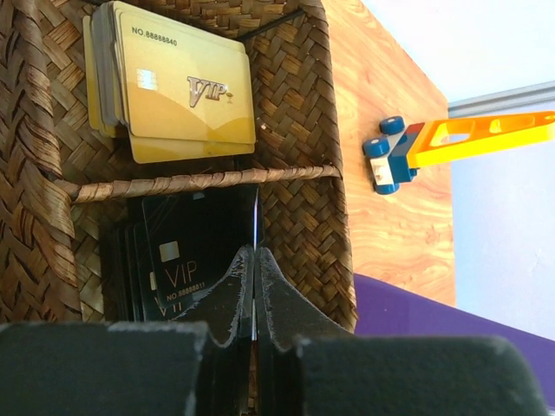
Seen from the camera, which is farther off, the point at [75, 46] or the point at [398, 152]? Use a full sentence.
Answer: Of the point at [75, 46] and the point at [398, 152], the more remote from the camera is the point at [398, 152].
Depth estimate for the point at [158, 303], please. Use a full sentence.
Answer: The camera is separated from the point at [158, 303] by 17 cm.
I want to know how far the point at [253, 54] is from the camera. Tell me briefly.
Answer: The point at [253, 54] sits 23 cm from the camera.
From the camera, how far is the point at [270, 206]? Use a full sentence.
Answer: The distance from the camera to the point at [270, 206] comes out to 24 cm.
Tell me the distance from the viewpoint to the point at [310, 180]. Tell me briefly.
Answer: The point at [310, 180] sits 22 cm from the camera.
Please determine how far apart the point at [199, 149] and the point at [398, 152] are. Use a full sentence.
Answer: In the real scene, the point at [199, 149] and the point at [398, 152] are separated by 28 cm, point to point.
What is the depth value of the point at [199, 149]? Use a full sentence.
Answer: The point at [199, 149] appears at a camera distance of 19 cm.
